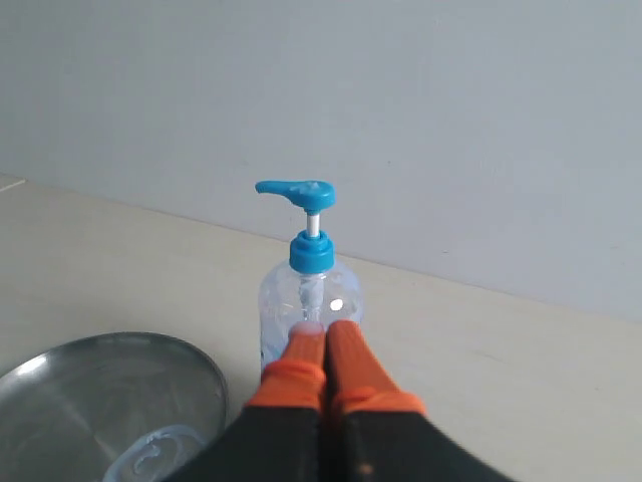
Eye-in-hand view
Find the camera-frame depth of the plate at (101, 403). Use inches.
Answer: Somewhere near 19.4 in.
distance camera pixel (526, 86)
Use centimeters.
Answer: Close to 52.7 cm.
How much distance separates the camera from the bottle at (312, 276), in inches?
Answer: It's roughly 14.1 in from the lens.
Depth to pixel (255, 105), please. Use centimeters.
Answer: Somewhere near 67.8 cm.
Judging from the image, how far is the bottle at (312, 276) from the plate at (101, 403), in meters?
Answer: ~0.285 m
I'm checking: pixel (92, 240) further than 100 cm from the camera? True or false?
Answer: False
